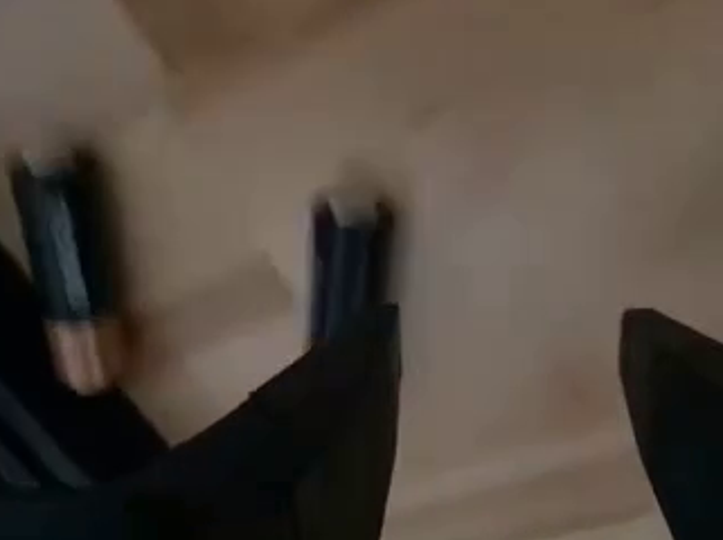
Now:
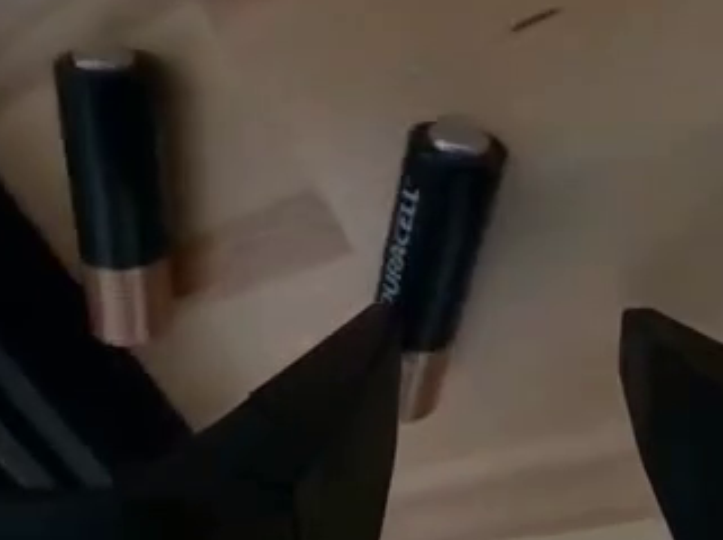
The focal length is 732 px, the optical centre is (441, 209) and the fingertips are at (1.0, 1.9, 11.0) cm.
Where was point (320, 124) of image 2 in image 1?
[260, 200]
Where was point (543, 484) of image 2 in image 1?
[520, 494]
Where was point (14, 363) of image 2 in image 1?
[16, 401]
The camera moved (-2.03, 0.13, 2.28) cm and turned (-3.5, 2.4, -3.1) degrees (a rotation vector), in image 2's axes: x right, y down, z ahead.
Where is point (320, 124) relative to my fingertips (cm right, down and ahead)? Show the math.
Same point in image 1: (260, 200)
Lens distortion: small
With the camera's turn undone = (260, 200) rotated by (3.5, -2.4, 3.1) degrees = (228, 144)
Parallax in x = 228 - 320 = -92 px
Pixels from centre = 228 - 441 = -213 px
Depth = (focal length * move right - pixels from centre * move ahead) / parallax = (732 * (-2.03) - (-213) * 2.28) / (-92) = (-1485.96 - (-485.64)) / (-92) = -1000.32 / (-92) = 10.9 cm
Right of the camera = (x - centre x) * depth / focal length = (320 - 441) * 10.9 / 732 = -1.8 cm
Down from the camera = (y - centre y) * depth / focal length = (124 - 209) * 10.9 / 732 = -1.3 cm
From the fingertips = (right, down, depth) - fingertips = (-1.8, -1.3, 10.9) - (1.0, 1.9, 11.0) = (-2.8, -3.2, -0.1) cm
If I closed now, would that point be between the fingertips? no
